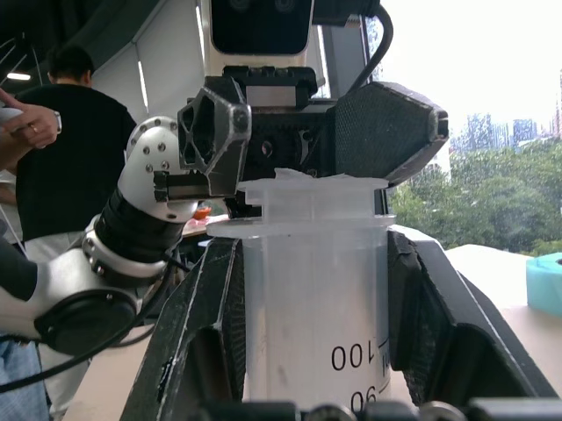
Say the depth of the syringe at (313, 307). I need it in cm. Format: JSON
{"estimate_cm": 8.1}
How far is the spot at (213, 58) from where the picture was taken, in cm? Format: JSON
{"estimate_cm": 14.4}
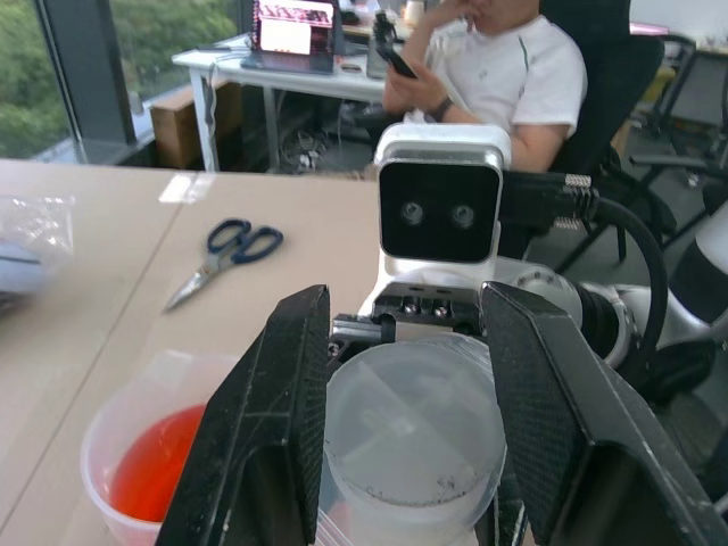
Say the depth of the spot at (471, 400). I need it in cm. Format: JSON
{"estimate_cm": 11.6}
How far is the person at (507, 69) from where the picture was taken, in cm? Format: JSON
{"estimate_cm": 99.8}
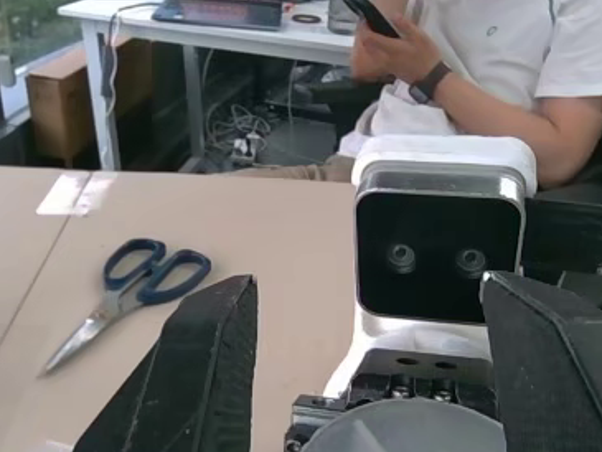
Say the depth of the spot at (213, 400). I need it in cm. Format: JSON
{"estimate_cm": 6.9}
How far is the person at (508, 28) from where the picture was taken, in cm? Format: JSON
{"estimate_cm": 106.0}
